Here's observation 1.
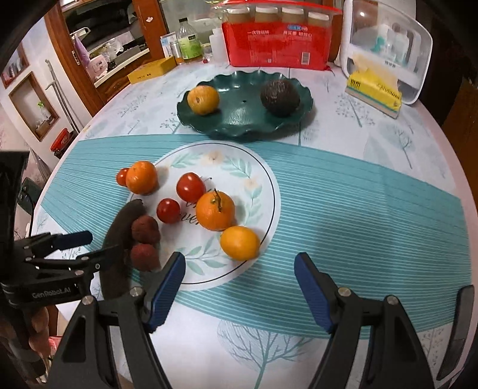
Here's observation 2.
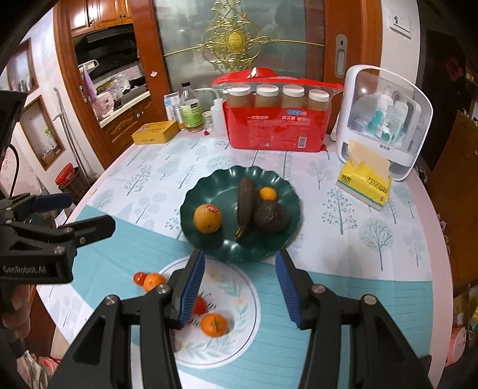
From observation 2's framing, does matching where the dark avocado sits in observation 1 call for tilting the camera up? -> No
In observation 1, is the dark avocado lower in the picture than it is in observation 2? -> No
